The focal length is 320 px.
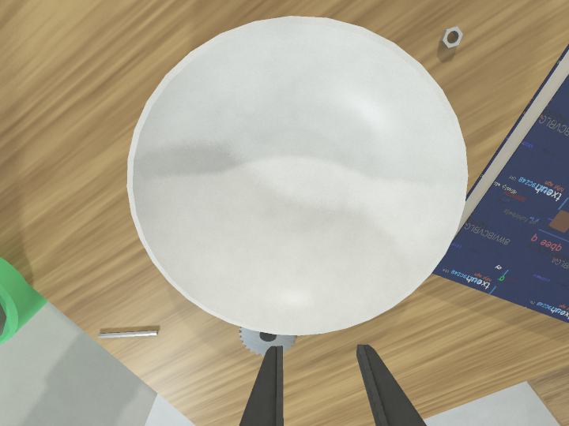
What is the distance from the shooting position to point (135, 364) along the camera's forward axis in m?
0.296

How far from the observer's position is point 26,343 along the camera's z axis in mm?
497

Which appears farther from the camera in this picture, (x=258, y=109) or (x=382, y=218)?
(x=382, y=218)

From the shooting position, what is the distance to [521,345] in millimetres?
281

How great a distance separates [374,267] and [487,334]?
0.141 m

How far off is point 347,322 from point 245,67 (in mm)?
168

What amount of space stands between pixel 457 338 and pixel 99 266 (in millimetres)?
301

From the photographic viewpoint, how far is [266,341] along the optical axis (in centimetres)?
25.4

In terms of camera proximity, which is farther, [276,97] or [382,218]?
[382,218]

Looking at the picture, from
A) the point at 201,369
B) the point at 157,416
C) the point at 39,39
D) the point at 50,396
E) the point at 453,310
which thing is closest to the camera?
the point at 39,39

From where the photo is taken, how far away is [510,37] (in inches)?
7.32

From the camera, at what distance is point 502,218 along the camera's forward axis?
0.215 metres

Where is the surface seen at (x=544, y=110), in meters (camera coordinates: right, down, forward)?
(0.150, -0.059, 0.187)

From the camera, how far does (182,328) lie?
0.913 feet

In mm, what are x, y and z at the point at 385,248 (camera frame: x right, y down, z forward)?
(69, 24, 221)

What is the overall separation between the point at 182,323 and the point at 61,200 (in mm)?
133

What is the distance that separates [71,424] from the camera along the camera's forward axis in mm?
493
